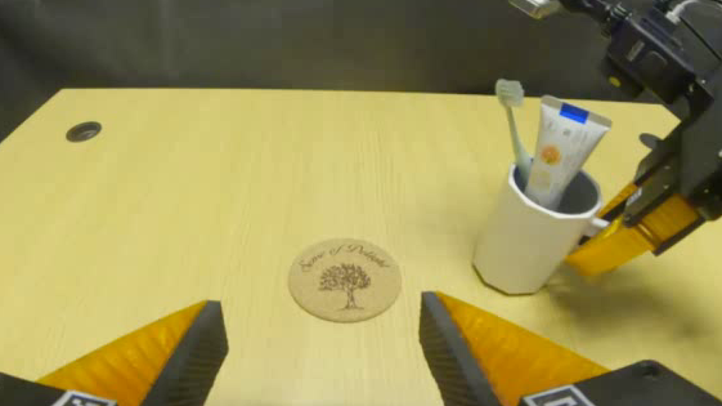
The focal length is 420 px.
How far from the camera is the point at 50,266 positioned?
32.6 cm

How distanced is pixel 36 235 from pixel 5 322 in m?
0.130

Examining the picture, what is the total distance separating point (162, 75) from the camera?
0.696 m

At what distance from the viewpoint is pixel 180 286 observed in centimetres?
33.9

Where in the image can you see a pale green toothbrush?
[514,125]

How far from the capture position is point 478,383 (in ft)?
0.324

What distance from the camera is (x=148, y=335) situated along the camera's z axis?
0.115 metres

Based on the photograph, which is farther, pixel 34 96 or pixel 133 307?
pixel 34 96

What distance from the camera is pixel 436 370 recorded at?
13.0 centimetres

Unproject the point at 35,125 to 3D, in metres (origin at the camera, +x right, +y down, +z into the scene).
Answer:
(-0.538, -0.119, 0.515)

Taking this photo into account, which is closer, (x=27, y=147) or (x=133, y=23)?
(x=27, y=147)

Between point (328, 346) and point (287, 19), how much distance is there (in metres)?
0.607

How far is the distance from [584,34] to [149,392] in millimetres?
885

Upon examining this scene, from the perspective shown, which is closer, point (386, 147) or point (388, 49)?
point (386, 147)

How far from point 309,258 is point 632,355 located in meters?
0.331

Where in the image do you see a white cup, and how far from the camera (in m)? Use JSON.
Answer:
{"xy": [524, 244], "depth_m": 0.317}

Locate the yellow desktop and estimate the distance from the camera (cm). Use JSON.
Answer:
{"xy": [167, 212], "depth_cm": 41.1}

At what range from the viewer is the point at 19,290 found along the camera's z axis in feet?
0.965

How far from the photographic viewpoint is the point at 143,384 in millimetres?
89

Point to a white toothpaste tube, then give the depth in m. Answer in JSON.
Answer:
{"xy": [557, 150], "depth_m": 0.276}

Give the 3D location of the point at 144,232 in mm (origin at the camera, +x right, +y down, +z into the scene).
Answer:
(-219, 42, 382)

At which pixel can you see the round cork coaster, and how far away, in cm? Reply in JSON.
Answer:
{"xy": [344, 280], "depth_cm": 36.3}
